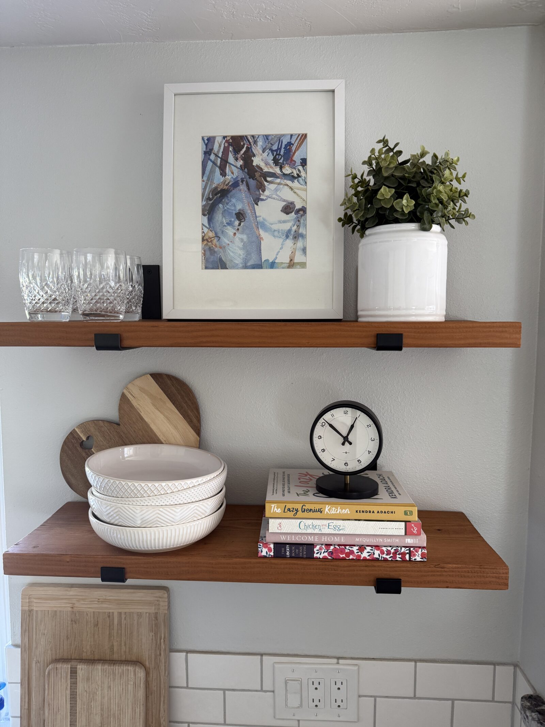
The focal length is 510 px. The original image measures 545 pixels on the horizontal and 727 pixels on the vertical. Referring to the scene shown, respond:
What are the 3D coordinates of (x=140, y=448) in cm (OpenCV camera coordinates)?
(-28, 18, 107)

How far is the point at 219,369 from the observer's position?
3.64ft

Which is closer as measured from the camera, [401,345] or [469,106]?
[401,345]

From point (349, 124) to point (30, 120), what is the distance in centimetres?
67

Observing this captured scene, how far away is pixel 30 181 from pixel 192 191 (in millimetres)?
365

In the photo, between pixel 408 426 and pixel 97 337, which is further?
pixel 408 426

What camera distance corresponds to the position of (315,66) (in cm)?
104

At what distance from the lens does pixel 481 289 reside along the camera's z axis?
1.05m

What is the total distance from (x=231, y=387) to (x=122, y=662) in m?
0.64

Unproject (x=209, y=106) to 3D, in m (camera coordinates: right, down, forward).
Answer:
(-0.13, -0.52, 1.04)

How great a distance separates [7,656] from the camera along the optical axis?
1.16 metres

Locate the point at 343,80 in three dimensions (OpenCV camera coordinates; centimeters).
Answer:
(14, -56, 102)

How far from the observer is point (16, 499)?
1162 mm

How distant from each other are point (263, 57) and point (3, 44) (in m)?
0.54

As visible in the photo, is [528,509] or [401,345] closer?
[401,345]

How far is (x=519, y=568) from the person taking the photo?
1.09m

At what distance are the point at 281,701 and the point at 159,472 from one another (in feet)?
1.90

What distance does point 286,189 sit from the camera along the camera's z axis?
1.03 meters

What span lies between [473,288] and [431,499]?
452 millimetres

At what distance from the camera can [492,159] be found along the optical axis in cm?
103

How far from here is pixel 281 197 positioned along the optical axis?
103 centimetres
